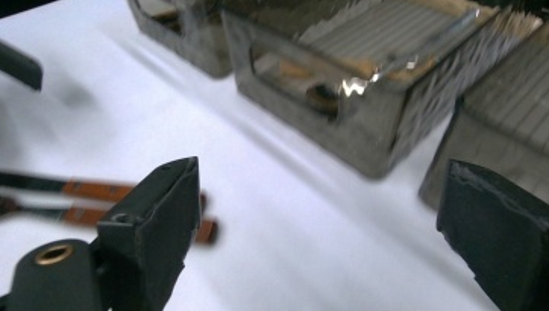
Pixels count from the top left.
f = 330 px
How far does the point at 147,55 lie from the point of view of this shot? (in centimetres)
approximately 33.7 centimetres

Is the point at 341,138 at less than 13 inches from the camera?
yes

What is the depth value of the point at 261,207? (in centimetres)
approximately 20.8 centimetres

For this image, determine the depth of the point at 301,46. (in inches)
approximately 7.6 inches

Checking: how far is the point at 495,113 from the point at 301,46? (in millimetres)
approximately 162 millimetres

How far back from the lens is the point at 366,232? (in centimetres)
approximately 19.0 centimetres

